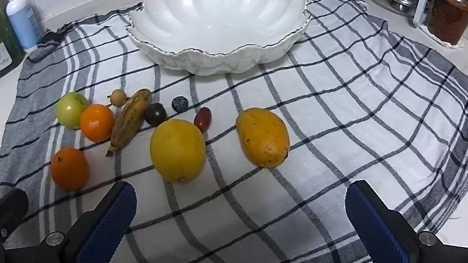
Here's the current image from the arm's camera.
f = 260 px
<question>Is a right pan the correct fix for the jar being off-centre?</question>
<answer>yes</answer>
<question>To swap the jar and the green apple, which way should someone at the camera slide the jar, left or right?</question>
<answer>left</answer>
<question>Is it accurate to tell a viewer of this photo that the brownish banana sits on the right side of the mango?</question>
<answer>no</answer>
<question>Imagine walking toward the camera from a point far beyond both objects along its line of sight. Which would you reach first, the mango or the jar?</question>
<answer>the jar</answer>
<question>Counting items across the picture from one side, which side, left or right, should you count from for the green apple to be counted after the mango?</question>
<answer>right</answer>
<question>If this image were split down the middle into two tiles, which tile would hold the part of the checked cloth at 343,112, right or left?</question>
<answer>right</answer>
